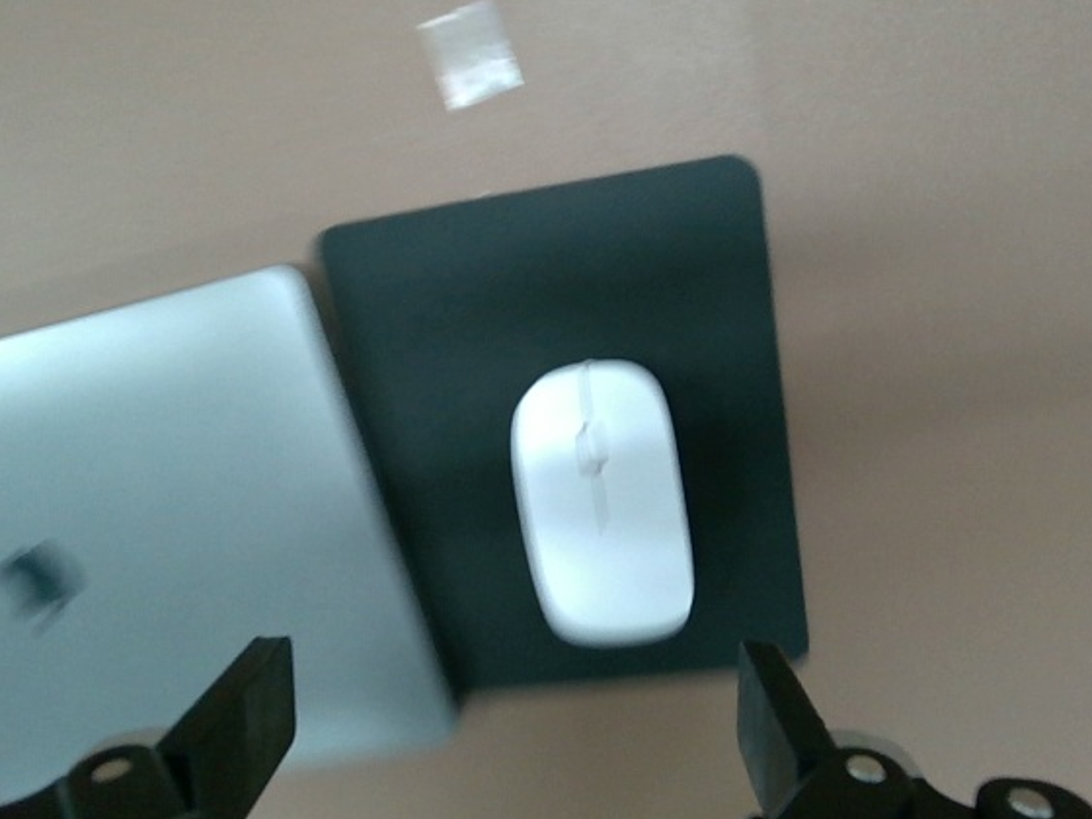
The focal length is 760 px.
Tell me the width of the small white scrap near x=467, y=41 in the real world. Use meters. about 0.027 meters
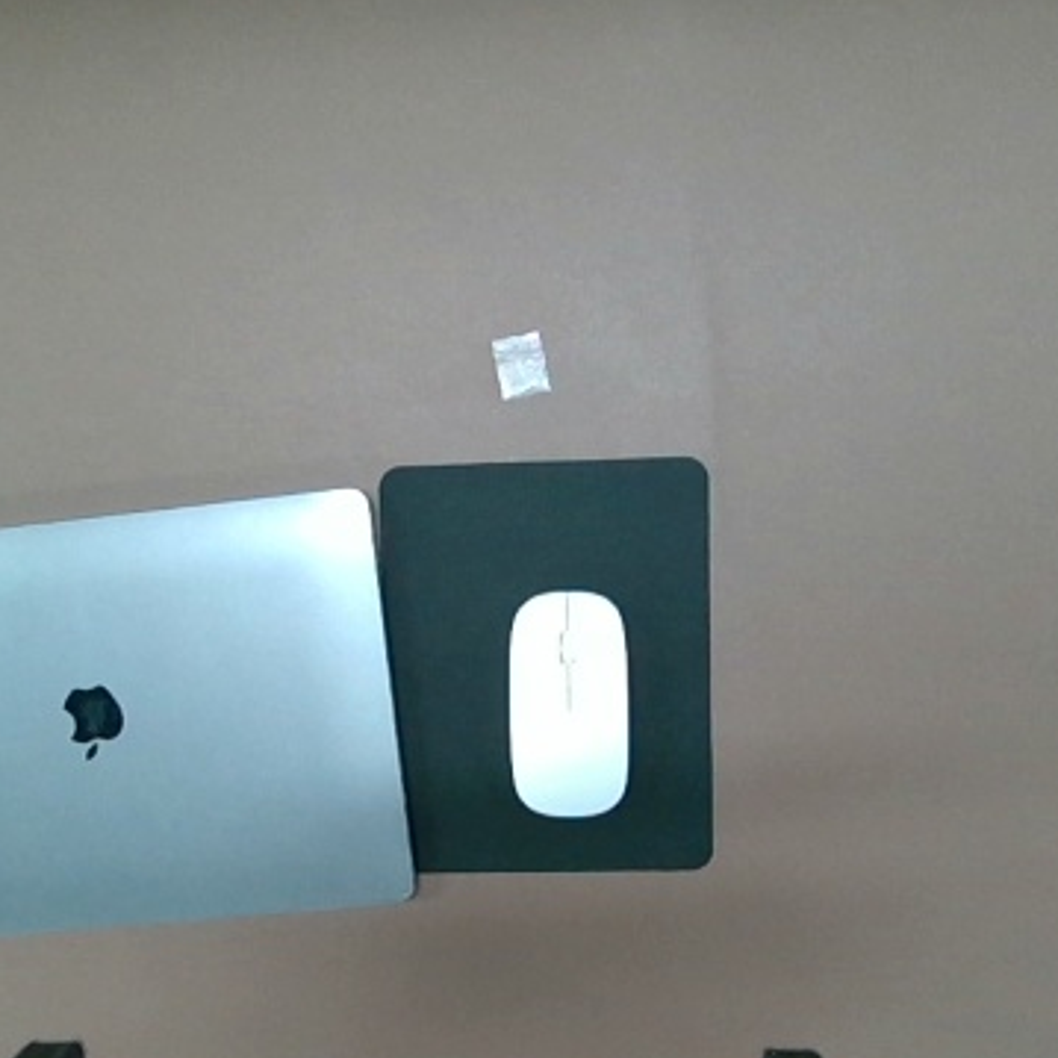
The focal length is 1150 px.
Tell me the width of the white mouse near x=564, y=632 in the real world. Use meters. about 0.057 meters
